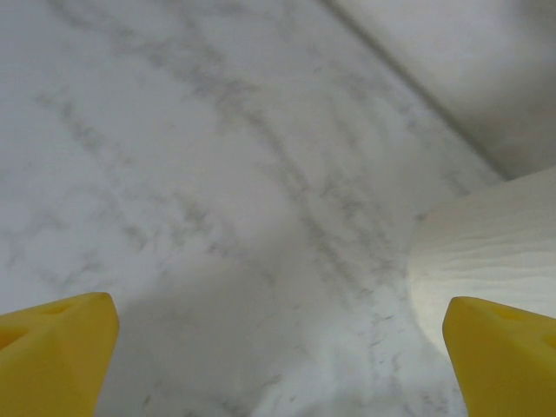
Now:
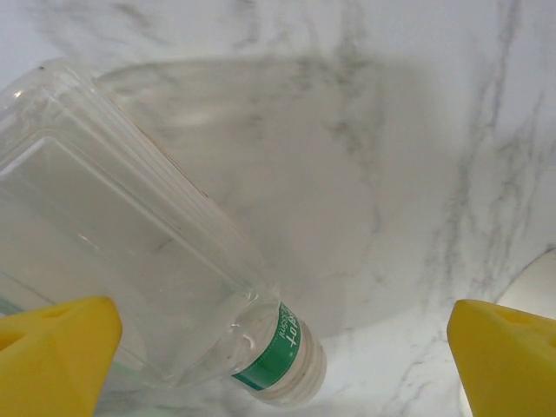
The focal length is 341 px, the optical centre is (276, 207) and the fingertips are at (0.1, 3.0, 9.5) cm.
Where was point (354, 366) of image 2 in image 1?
[322, 368]
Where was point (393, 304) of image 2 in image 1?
[319, 316]
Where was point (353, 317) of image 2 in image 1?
[295, 338]
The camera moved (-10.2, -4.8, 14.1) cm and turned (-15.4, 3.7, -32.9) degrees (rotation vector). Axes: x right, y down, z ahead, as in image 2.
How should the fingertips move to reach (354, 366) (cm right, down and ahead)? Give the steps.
In image 1: (322, 368)
Lens distortion: small
With the camera's turn undone = (322, 368) rotated by (15.4, -3.7, 32.9) degrees = (235, 264)
Shift in x = 235 - 354 = -119 px
Pixels from centre = 235 - 276 = -41 px
Depth = (focal length * move right - pixels from centre * move ahead) / shift = (341 * (-10.2) - (-41) * 14.1) / (-119) = (-3478.2 - (-578.1)) / (-119) = -2900.1 / (-119) = 24.4 cm
Right of the camera = (x - centre x) * depth / focal length = (354 - 276) * 24.4 / 341 = 5.6 cm
Down from the camera = (y - centre y) * depth / focal length = (366 - 207) * 24.4 / 341 = 11.4 cm
Offset = (right, down, depth) - fingertips = (5.6, 11.4, 24.4) - (0.1, 3.0, 9.5) = (5.5, 8.4, 14.9) cm
Would closing now pinch that exact spot? no
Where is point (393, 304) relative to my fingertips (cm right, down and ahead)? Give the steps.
In image 1: (319, 316)
Lens distortion: small
With the camera's turn undone = (319, 316) rotated by (15.4, -3.7, 32.9) degrees = (259, 225)
Shift in x = 259 - 393 = -134 px
Pixels from centre = 259 - 276 = -17 px
Depth = (focal length * move right - pixels from centre * move ahead) / shift = (341 * (-10.2) - (-17) * 14.1) / (-134) = (-3478.2 - (-239.7)) / (-134) = -3238.5 / (-134) = 24.2 cm
Right of the camera = (x - centre x) * depth / focal length = (393 - 276) * 24.2 / 341 = 8.3 cm
Down from the camera = (y - centre y) * depth / focal length = (304 - 207) * 24.2 / 341 = 6.9 cm
Offset = (right, down, depth) - fingertips = (8.3, 6.9, 24.2) - (0.1, 3.0, 9.5) = (8.2, 3.9, 14.7) cm
Would closing now pinch that exact spot? no
